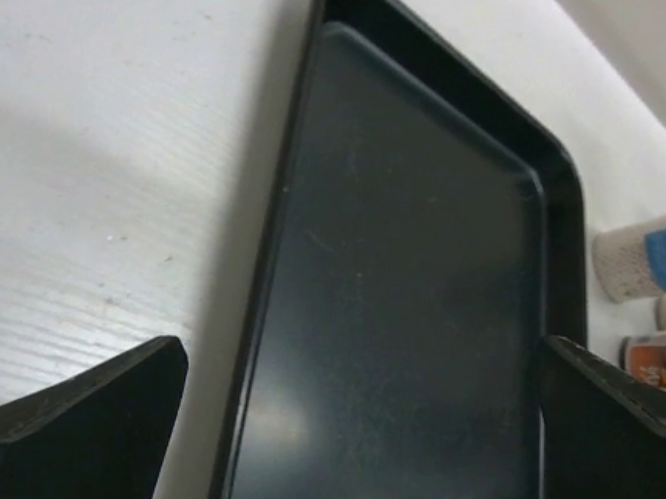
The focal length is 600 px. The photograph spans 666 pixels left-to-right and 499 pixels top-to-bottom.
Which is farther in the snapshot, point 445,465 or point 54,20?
point 445,465

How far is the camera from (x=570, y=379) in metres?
0.11

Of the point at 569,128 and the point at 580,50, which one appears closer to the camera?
the point at 569,128

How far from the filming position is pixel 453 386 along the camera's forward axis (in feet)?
1.04

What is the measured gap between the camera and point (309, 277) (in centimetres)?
27.3

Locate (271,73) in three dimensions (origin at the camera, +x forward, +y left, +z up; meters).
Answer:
(0.292, 0.029, 0.083)

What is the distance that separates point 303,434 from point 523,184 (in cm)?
25.3

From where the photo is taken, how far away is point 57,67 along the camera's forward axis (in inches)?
8.92

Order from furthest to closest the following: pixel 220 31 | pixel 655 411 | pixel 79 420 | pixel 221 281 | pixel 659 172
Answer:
pixel 659 172 > pixel 220 31 > pixel 221 281 > pixel 79 420 > pixel 655 411

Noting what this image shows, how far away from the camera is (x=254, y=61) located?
28.7cm

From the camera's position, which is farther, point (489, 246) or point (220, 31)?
point (489, 246)

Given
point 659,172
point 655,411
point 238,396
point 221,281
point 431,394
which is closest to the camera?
point 655,411

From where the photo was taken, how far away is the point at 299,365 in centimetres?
25.7

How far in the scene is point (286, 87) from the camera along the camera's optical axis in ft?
0.97

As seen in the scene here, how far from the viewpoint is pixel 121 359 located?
0.13 metres

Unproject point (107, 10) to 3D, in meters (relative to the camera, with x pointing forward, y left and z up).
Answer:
(0.246, 0.088, 0.093)

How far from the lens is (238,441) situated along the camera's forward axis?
208 mm

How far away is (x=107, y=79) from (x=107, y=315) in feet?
0.30

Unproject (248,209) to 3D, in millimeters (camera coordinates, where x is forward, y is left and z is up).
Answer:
(263, 36, 17)

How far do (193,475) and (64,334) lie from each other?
6.7cm

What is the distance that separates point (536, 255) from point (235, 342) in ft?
0.80

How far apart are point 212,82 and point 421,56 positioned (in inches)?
5.50

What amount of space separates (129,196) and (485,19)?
12.55 inches
